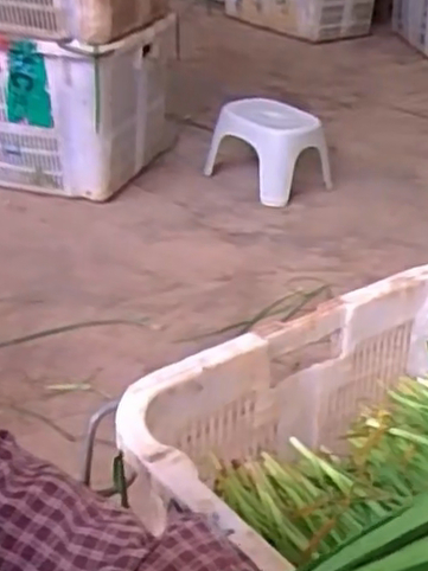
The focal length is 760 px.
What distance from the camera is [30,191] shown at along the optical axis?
5.930 feet

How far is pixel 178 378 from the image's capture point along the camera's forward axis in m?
0.662

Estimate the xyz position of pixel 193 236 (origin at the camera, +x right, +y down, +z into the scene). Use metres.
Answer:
(-0.039, -0.104, 1.691)

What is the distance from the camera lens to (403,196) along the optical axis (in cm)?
193.0

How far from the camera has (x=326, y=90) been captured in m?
2.630

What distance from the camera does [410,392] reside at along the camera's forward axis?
2.782 ft

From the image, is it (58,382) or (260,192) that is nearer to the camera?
(58,382)

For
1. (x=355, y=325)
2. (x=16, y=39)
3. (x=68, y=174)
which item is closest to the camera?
(x=355, y=325)

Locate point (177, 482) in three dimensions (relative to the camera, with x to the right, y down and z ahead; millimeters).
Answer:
(-26, 145, 557)

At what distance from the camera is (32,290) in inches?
57.85

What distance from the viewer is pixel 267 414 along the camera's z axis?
0.758 meters

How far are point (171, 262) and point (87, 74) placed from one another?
408mm

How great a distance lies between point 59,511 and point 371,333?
1.600 ft

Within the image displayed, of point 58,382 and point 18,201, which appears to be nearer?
point 58,382

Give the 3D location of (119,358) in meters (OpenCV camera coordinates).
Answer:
(-0.158, 0.126, 1.323)

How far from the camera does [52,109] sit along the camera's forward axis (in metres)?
1.653

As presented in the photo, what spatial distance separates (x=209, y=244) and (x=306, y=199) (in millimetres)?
340

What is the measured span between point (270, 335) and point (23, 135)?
44.94 inches

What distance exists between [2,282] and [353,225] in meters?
0.772

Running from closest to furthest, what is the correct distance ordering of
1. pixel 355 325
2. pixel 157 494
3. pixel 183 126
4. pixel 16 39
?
pixel 157 494
pixel 355 325
pixel 16 39
pixel 183 126

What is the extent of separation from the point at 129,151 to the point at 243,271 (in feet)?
1.524

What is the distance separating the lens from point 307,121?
186.7 centimetres

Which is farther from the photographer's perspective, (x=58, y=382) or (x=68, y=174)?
(x=68, y=174)
